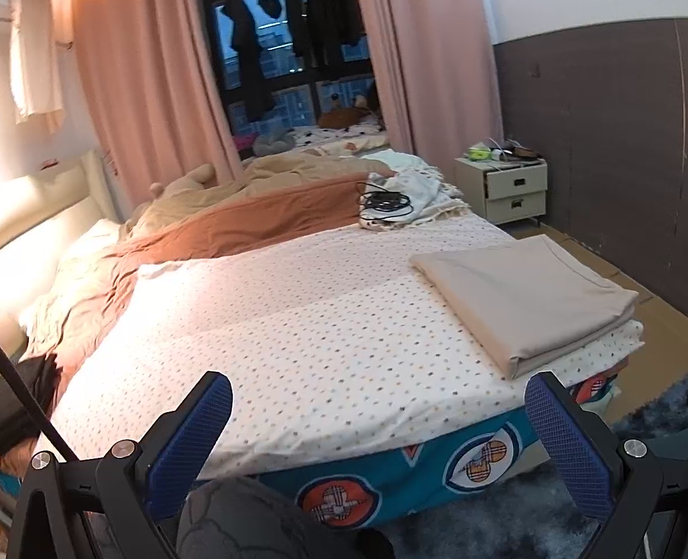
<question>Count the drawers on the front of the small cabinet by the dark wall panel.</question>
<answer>The small cabinet has two drawers.</answer>
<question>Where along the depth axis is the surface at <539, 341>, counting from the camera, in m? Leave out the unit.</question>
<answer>0.49</answer>
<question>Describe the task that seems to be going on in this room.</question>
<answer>Someone seems to be making or tidying the bed.</answer>
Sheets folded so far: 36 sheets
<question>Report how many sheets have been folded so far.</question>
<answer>So far, 36 sheets have been folded.</answer>
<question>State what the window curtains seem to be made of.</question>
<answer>The curtains seem to be made of fabric.</answer>
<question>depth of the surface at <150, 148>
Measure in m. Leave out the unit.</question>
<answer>1.86</answer>
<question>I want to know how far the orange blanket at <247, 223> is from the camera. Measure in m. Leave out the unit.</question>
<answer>1.39</answer>
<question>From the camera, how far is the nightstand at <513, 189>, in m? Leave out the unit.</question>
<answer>1.79</answer>
